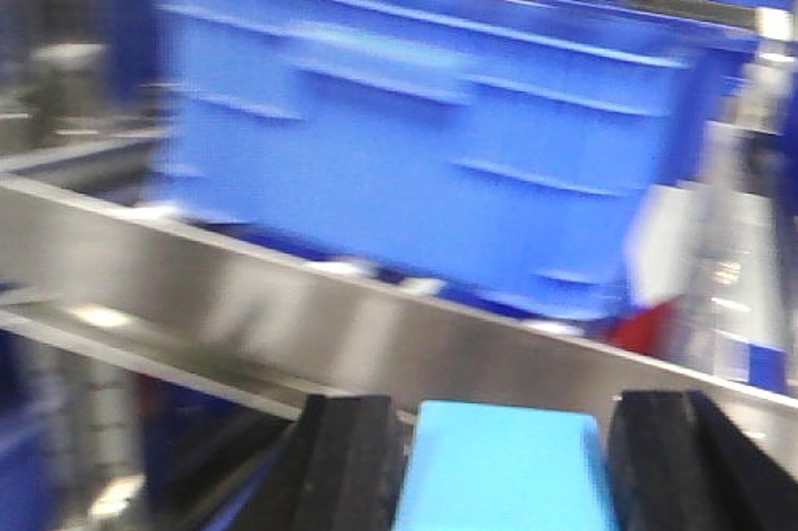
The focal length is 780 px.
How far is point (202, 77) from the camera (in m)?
0.50
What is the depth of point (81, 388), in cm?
69.5
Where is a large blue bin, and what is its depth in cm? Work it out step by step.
Location: (480, 150)
Edges: (170, 61), (652, 181)
Span in pixels = √((652 - 170)² + (181 - 61)²) = 497 px
True span ≈ 31.5 cm
Depth = focal length × true span / span in pixels = 780 × 31.5 / 497 = 49.4 cm
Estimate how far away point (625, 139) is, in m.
0.44
